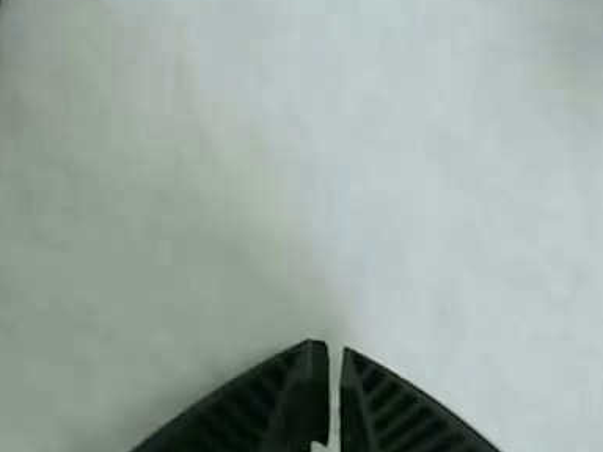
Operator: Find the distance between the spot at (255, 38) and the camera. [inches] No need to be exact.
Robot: 5 in.
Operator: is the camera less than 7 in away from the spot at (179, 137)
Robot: Yes.
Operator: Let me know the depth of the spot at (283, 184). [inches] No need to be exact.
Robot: 5 in.
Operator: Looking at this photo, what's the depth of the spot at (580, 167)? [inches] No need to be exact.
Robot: 5 in.
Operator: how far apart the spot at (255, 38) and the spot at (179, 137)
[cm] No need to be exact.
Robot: 2 cm.
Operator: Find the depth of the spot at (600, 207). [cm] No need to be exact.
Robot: 13 cm.
